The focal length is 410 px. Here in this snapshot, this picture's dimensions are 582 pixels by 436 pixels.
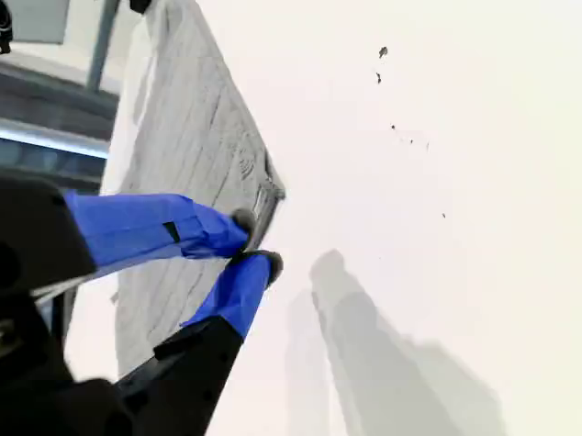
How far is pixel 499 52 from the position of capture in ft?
0.35

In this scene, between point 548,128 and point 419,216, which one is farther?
point 419,216

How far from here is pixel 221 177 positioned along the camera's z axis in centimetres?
26.2

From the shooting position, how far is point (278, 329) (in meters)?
0.18

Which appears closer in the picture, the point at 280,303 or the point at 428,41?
the point at 428,41

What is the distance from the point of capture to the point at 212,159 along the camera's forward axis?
28.2cm

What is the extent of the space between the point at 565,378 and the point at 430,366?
0.04 m

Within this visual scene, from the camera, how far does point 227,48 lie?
0.29 m

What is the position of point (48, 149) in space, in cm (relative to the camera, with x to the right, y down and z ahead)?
(-126.3, -35.8, 217.8)

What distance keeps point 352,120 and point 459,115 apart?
0.05 meters

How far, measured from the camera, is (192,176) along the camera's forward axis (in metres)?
0.32

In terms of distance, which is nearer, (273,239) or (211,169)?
(273,239)

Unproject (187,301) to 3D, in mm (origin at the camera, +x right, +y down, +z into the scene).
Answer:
(-70, 57, 283)

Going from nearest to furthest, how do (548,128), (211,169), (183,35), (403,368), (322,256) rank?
(548,128) → (403,368) → (322,256) → (211,169) → (183,35)

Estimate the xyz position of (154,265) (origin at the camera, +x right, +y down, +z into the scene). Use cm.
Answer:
(-12.1, 4.2, 37.0)

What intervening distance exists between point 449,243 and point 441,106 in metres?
0.04

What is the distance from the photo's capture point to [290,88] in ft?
0.66

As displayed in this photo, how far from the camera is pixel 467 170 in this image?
11.1cm

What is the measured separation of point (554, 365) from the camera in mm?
87

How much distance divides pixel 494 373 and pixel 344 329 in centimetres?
5.6

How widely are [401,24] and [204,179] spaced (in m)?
0.18

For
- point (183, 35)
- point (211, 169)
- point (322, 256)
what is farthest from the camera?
point (183, 35)

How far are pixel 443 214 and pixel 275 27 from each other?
15.8 centimetres
